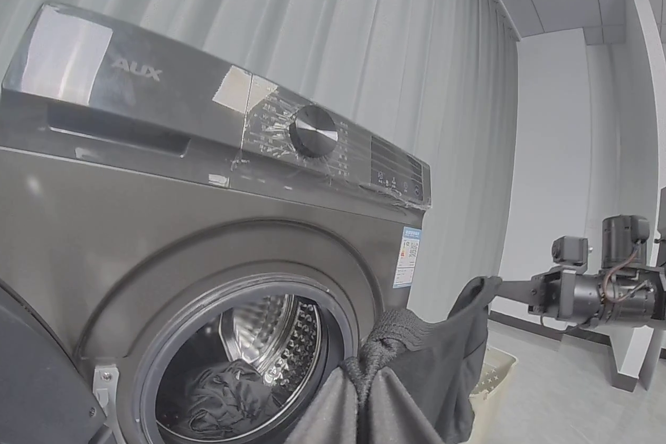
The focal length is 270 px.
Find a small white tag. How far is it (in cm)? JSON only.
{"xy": [411, 237], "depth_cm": 50.3}
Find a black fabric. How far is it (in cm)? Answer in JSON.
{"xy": [224, 400], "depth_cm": 38.5}
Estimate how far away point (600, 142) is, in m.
1.833
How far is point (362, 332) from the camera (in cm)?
44.7
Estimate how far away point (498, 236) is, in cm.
219.4
